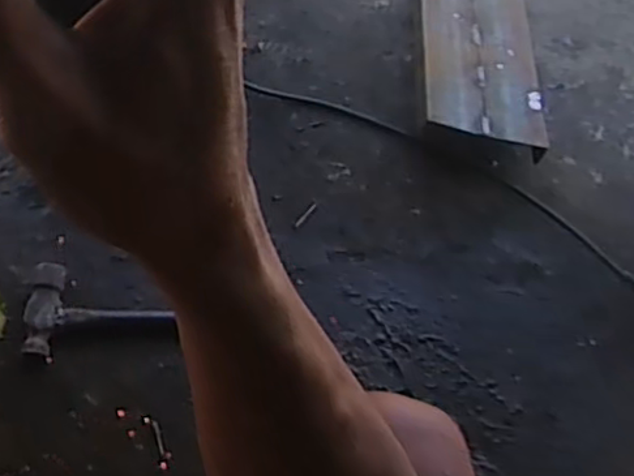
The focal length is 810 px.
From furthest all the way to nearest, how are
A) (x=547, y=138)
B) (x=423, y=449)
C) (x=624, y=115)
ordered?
(x=624, y=115) > (x=547, y=138) > (x=423, y=449)

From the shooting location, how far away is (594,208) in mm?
992

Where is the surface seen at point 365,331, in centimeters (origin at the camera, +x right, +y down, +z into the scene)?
(5.0, 10.0, 92.0)

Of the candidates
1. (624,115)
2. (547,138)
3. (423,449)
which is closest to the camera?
(423,449)

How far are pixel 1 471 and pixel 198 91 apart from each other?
0.724 metres

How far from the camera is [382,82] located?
1075 millimetres

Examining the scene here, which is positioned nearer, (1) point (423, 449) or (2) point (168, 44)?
(2) point (168, 44)

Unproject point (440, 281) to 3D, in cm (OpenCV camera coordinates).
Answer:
(13.5, 4.5, 95.2)

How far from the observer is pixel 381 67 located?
43.07 inches

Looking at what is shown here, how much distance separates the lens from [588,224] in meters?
0.977

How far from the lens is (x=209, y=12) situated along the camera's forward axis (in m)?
0.202

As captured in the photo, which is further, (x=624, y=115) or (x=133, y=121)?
(x=624, y=115)

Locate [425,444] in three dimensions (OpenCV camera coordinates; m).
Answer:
(0.074, 0.144, 0.612)

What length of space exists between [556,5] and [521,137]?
308mm

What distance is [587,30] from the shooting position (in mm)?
1179

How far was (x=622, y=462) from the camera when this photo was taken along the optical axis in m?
0.877

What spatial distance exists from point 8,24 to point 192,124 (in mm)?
59

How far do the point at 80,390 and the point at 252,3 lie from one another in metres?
0.606

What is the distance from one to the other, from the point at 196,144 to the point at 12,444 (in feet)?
2.330

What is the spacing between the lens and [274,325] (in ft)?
0.906

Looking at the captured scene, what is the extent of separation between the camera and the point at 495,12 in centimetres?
111.1

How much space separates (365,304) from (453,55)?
0.349 metres

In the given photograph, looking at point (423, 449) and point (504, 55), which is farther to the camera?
point (504, 55)
